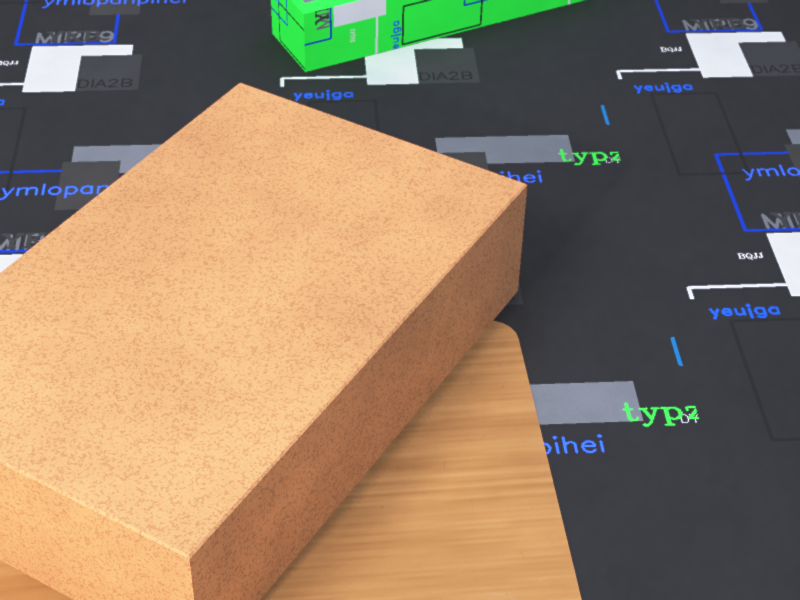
[INFO] range the surface at [93, 438] to the surface at [216, 426]: 1.6 in
[INFO] the surface at [462, 259] depth from viewpoint: 22.8 in
[INFO] measured depth of the surface at [93, 438]: 19.7 in
[INFO] the surface at [103, 229] rearward offset from the surface at [121, 443]: 3.4 in
[INFO] shallower of the surface at [198, 203] and the surface at [216, 426]: the surface at [216, 426]
[INFO] the surface at [396, 357] distance from viewpoint: 21.9 in
